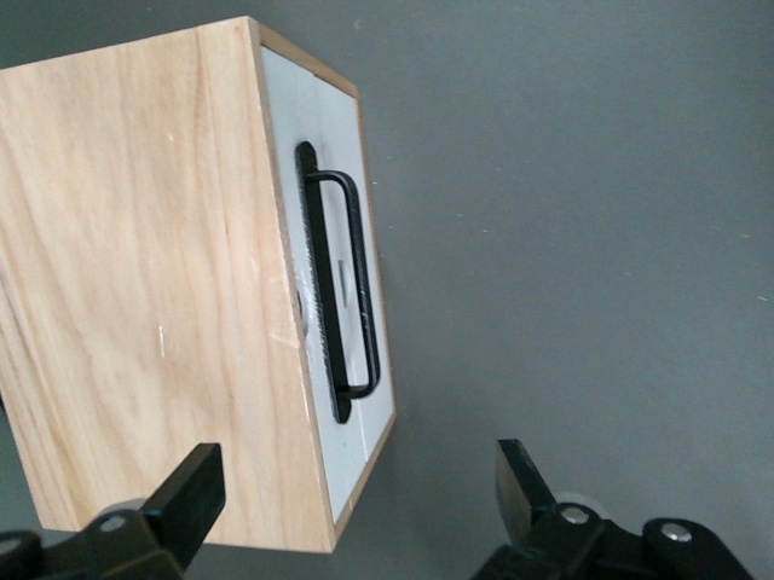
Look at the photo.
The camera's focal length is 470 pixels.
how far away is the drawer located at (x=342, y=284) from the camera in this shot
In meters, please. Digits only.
0.353
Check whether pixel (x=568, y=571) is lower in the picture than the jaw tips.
yes
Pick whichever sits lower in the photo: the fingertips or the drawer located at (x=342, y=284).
the fingertips
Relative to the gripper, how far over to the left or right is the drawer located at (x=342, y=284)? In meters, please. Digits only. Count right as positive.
-0.026
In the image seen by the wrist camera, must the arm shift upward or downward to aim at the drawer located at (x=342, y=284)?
up
